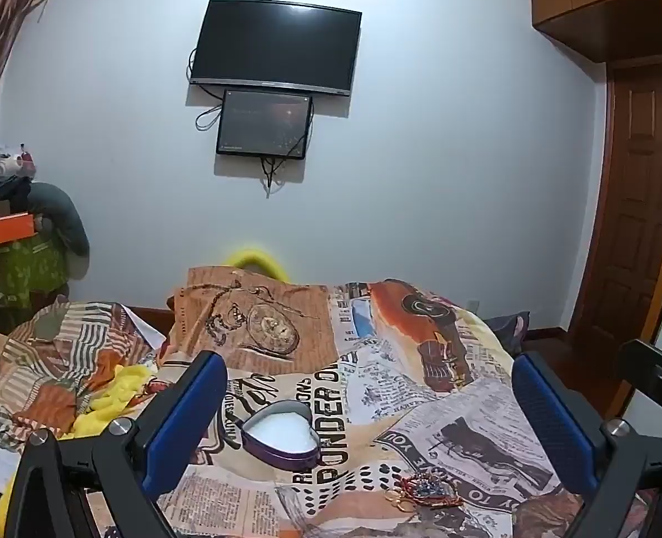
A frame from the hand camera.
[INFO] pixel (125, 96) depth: 4.2 feet.
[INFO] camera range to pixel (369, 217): 5.4 feet.
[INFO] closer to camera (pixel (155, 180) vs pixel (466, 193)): Pixel (155, 180).
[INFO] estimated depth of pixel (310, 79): 4.4 feet.
